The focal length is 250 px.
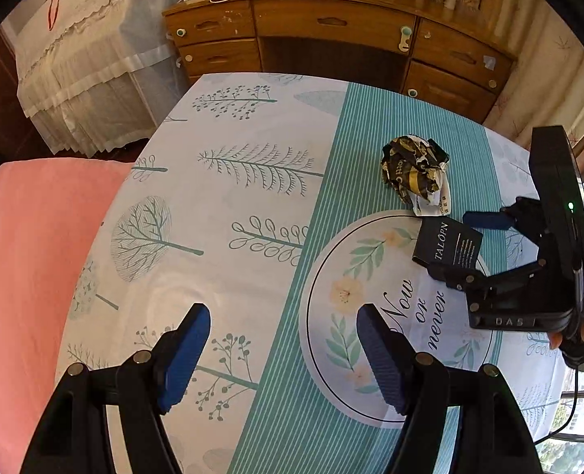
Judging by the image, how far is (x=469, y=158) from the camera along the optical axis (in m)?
0.257

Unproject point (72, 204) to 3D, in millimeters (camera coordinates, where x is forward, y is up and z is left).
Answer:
(428, 84, 528)

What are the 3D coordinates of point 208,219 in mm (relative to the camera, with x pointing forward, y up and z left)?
(237, 17, 82)

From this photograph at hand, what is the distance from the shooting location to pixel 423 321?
189 millimetres

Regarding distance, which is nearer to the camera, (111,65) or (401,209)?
(401,209)

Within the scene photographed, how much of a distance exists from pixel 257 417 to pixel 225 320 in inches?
3.54

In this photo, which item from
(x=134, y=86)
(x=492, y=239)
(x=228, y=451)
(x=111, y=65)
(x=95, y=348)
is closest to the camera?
(x=228, y=451)

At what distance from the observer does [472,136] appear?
0.274 meters

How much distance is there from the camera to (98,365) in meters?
0.179

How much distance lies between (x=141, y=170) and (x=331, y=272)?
0.262 m

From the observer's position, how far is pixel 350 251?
218mm

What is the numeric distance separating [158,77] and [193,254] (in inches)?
39.14

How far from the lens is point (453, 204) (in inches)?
9.13

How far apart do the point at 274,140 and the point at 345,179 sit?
9.5 cm

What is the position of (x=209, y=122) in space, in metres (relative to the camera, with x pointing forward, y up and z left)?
(0.295, 0.153, 0.107)

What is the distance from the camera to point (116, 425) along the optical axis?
0.152m

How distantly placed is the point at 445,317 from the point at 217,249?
222mm

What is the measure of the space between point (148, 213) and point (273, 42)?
75.0 cm

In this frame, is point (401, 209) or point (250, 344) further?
point (401, 209)

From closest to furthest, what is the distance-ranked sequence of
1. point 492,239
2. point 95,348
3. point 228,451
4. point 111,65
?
point 228,451 < point 95,348 < point 492,239 < point 111,65

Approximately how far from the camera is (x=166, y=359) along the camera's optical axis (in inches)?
2.85

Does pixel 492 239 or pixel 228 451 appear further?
pixel 492 239

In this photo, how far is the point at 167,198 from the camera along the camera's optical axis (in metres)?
0.251
